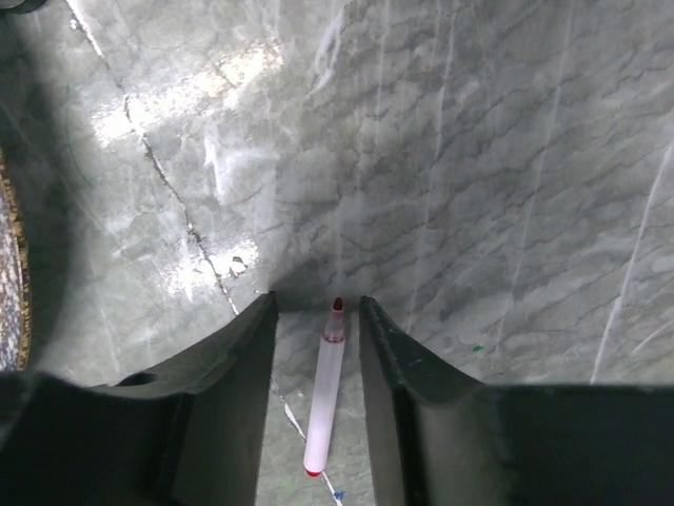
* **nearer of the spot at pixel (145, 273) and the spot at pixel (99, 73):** the spot at pixel (99, 73)
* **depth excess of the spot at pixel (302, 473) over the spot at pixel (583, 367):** 2.7 cm
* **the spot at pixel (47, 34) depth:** 11.8 cm
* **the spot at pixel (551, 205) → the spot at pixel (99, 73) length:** 14.8 cm
